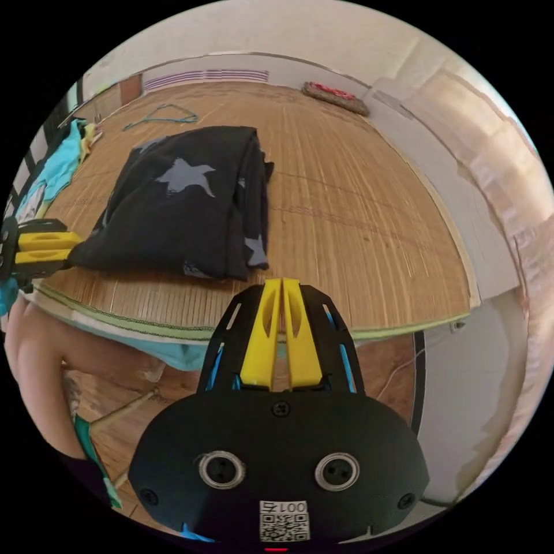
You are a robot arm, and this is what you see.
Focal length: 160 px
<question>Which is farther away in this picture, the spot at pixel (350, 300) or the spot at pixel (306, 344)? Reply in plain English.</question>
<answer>Between the spot at pixel (350, 300) and the spot at pixel (306, 344), the greater distance from the camera belongs to the spot at pixel (350, 300).</answer>
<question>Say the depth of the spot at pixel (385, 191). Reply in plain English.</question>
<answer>Measured from the camera, the spot at pixel (385, 191) is 34.6 cm away.</answer>
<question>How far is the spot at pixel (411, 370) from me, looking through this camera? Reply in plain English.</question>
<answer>From the viewpoint of this photo, the spot at pixel (411, 370) is 79.2 cm away.</answer>
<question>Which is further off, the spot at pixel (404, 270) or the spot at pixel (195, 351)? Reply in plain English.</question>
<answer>In this photo, of the spot at pixel (404, 270) and the spot at pixel (195, 351), the more distant one is the spot at pixel (404, 270).</answer>
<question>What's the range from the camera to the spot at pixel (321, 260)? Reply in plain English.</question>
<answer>The spot at pixel (321, 260) appears at a camera distance of 21.4 cm.</answer>
